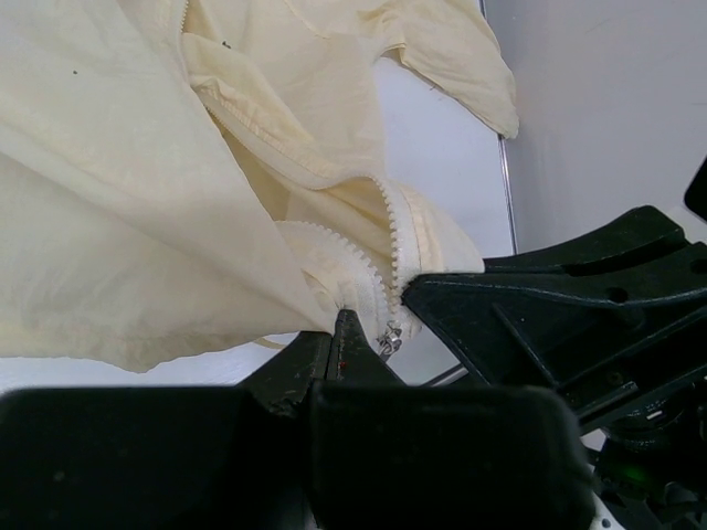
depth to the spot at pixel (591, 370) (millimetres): 171
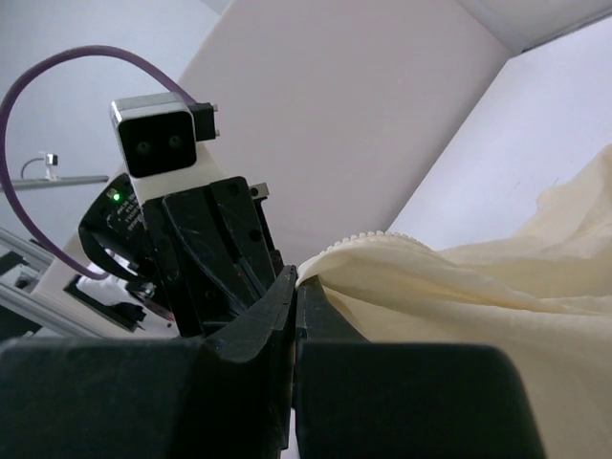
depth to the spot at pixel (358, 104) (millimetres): 814
